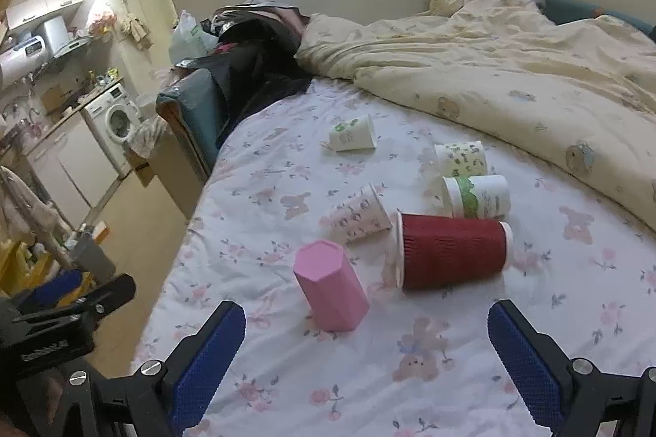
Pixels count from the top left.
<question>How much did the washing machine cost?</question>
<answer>The photo can't tell me that.</answer>
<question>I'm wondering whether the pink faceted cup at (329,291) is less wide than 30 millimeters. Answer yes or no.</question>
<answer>no</answer>
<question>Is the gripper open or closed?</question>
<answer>The gripper is open, with its two fingers held wide apart.</answer>
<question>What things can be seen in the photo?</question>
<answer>There are several paper cups, a pink six-sided object, a patterned sheet, a cream quilt, a washing machine and gripper fingers.</answer>
